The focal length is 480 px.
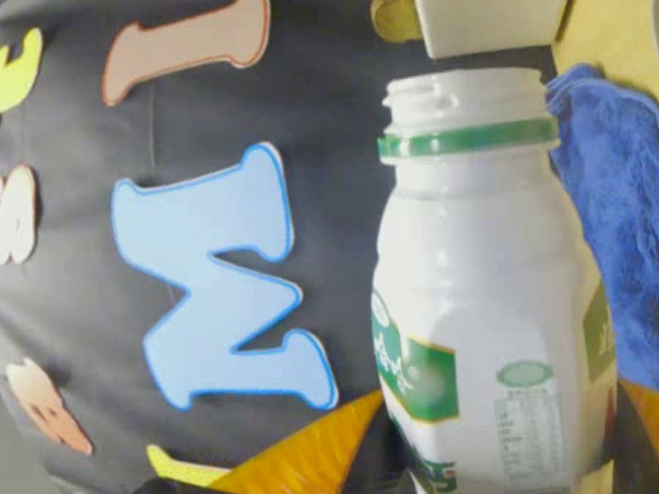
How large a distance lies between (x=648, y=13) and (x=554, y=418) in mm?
323

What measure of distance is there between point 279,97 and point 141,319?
437mm

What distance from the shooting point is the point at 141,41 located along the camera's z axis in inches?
27.85

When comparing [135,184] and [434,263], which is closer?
[434,263]

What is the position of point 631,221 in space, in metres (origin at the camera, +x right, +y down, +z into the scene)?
(0.240, -0.019, 0.318)

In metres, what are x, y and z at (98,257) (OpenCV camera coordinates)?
(-0.405, 0.034, 0.737)

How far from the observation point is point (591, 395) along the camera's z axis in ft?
0.287

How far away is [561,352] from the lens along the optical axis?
0.269 feet

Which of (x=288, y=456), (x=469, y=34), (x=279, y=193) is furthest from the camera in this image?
(x=279, y=193)

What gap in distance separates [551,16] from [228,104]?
0.453 m

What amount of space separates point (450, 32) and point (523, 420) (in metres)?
0.473

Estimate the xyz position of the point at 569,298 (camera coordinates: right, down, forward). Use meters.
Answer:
(0.046, 0.013, 0.083)

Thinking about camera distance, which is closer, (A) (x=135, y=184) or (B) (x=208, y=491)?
(B) (x=208, y=491)

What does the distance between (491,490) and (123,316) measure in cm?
73.4

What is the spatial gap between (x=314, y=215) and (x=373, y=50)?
257 millimetres

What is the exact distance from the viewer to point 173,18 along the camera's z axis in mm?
685

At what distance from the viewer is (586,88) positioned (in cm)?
33.7

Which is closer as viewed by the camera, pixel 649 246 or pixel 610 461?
pixel 610 461

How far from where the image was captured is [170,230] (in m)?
0.673

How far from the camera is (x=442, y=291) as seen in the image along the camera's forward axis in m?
0.087

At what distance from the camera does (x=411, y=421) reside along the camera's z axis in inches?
3.94

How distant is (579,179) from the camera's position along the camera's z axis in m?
0.406

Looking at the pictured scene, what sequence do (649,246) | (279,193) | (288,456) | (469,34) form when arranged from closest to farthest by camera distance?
(288,456)
(649,246)
(469,34)
(279,193)
